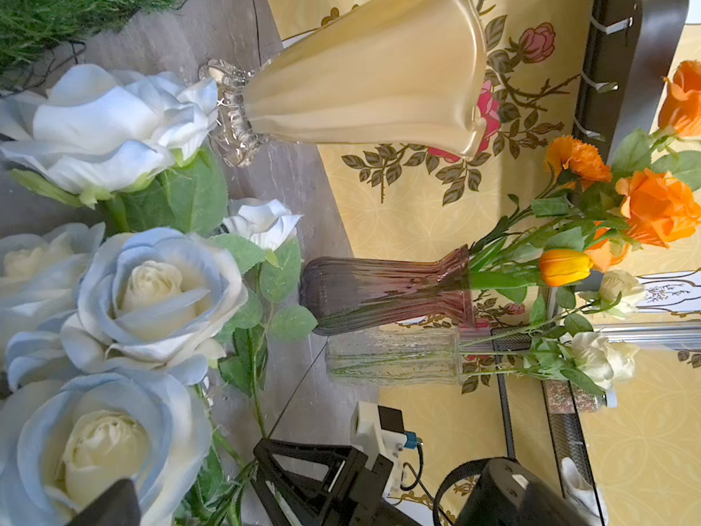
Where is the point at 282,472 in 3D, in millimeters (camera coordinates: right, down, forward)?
(-52, 148, 281)

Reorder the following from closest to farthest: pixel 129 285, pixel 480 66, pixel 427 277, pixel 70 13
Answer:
pixel 129 285
pixel 70 13
pixel 480 66
pixel 427 277

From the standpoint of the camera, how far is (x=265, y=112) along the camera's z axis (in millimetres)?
345

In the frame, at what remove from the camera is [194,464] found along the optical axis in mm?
153

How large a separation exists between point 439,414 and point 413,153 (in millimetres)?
570

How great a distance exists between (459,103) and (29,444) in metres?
0.29

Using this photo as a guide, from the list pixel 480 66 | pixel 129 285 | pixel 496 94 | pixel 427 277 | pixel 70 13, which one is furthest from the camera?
pixel 496 94

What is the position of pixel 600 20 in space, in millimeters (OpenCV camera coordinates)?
(278, -253, 469)

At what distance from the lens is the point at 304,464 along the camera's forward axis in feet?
1.11

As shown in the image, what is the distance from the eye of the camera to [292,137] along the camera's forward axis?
1.163 ft

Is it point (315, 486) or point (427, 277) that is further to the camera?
point (427, 277)

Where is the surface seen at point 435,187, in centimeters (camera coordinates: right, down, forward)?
(15.2, -12.6, 72.9)

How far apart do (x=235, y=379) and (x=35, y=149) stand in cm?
24.3

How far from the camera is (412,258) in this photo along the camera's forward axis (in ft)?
2.84

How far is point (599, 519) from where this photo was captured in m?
0.63

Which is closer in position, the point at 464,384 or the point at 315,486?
the point at 315,486

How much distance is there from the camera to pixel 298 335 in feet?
1.28

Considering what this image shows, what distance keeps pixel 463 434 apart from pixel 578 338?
15.34 inches

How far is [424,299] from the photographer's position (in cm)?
48.5

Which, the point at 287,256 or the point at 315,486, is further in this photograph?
the point at 287,256

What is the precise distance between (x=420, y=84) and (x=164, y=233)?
204 mm

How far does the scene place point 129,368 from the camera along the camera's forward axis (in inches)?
6.13
